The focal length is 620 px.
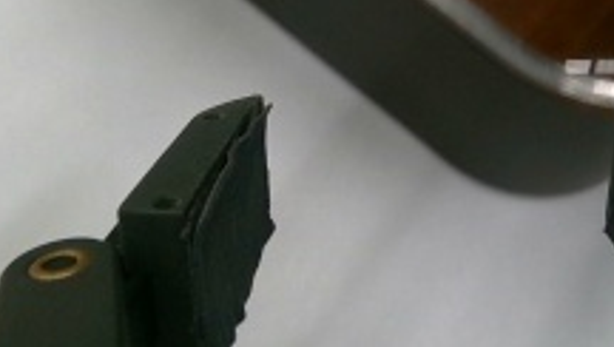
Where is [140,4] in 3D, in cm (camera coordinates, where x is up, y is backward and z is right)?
(5.3, -19.7, -5.2)

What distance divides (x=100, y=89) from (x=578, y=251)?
14.7 cm

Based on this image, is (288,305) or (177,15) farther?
(177,15)

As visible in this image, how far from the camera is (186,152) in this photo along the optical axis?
85mm

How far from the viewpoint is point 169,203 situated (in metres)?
0.07

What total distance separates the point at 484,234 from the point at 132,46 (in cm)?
11.9

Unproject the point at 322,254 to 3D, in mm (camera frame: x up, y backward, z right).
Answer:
(-22, -174, 5)

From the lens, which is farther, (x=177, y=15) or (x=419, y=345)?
(x=177, y=15)

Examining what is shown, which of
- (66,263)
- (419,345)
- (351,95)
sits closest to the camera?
(66,263)

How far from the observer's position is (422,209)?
6.96 inches

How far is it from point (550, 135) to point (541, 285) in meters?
0.05

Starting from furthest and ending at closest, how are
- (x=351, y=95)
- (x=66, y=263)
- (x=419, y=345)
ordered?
(x=351, y=95) → (x=419, y=345) → (x=66, y=263)

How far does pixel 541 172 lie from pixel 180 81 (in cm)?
10.8

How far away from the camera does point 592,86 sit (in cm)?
11.9

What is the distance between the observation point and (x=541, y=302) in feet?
0.55

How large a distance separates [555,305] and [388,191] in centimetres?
5.6

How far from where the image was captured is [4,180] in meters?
0.18

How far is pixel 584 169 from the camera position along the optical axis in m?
0.15

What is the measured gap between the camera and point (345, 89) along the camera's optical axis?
7.39 inches

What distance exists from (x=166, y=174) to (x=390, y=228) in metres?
0.10

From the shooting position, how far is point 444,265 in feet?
0.56

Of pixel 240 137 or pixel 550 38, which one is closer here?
pixel 240 137

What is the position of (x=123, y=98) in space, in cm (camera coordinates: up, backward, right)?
(2.3, -18.8, -5.3)
